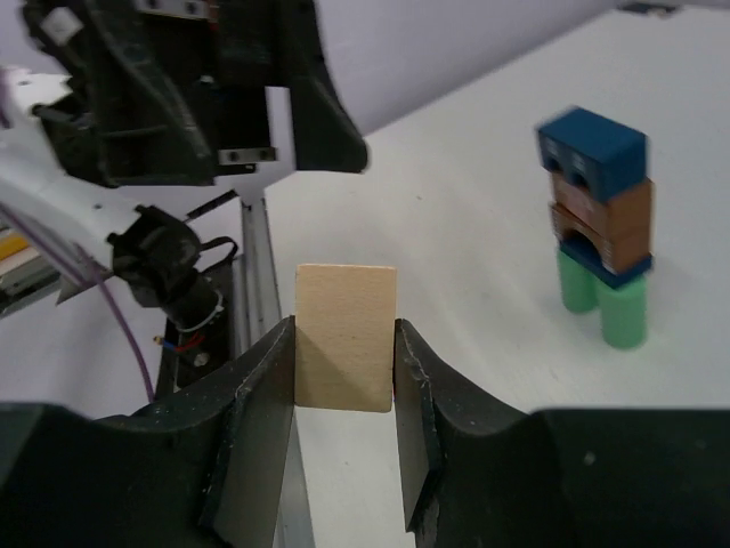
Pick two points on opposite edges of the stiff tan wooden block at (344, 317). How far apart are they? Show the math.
Physical span: about 4.4 cm
Edge pixels: (341, 409), (347, 265)
Span in pixels = sqrt((347 - 341)^2 + (409 - 265)^2) = 144 px
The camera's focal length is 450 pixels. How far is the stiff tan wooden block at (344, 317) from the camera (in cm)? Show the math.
Distance from the camera = focal length * physical span / span in pixels = 450 * 4.4 / 144 = 13.8 cm
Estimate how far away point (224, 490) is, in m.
0.070
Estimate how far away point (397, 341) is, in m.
0.127
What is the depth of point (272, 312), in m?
0.537
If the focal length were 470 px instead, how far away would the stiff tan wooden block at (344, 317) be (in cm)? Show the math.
Distance from the camera = focal length * physical span / span in pixels = 470 * 4.4 / 144 = 14.4 cm
